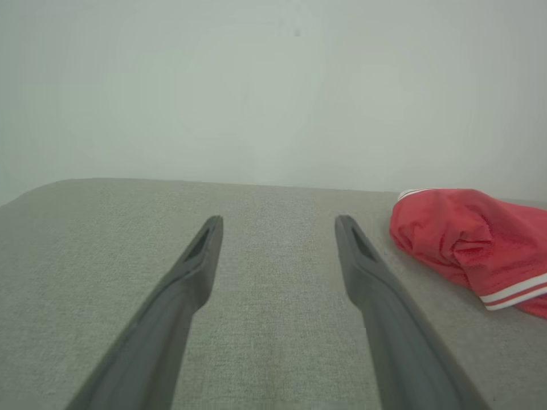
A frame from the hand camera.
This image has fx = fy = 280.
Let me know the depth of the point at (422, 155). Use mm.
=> It's about 649 millimetres away.
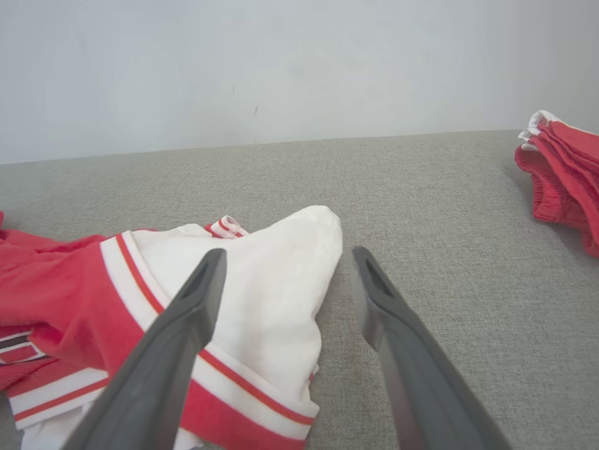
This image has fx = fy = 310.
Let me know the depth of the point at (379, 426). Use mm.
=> It's about 139 millimetres away.
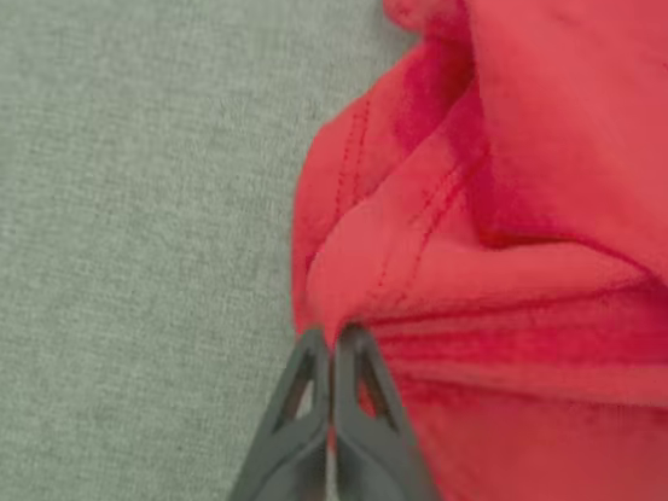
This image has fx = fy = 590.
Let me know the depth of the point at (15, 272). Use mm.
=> It's about 162 millimetres away.
